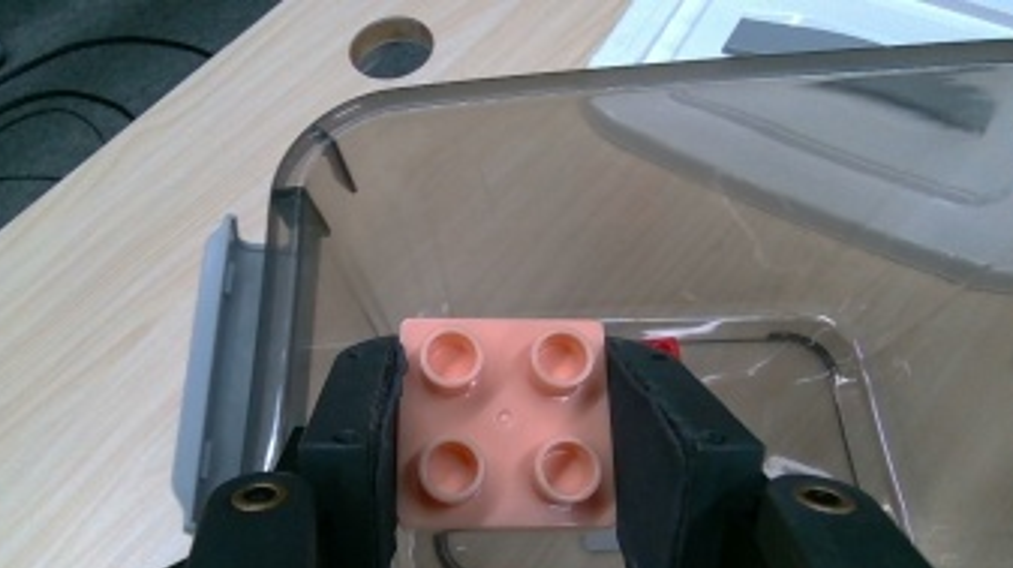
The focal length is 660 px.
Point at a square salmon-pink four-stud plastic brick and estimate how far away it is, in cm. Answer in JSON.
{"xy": [503, 443], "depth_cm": 10.6}
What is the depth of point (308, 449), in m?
0.08
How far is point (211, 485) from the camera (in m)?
0.16
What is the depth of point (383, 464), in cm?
8.5
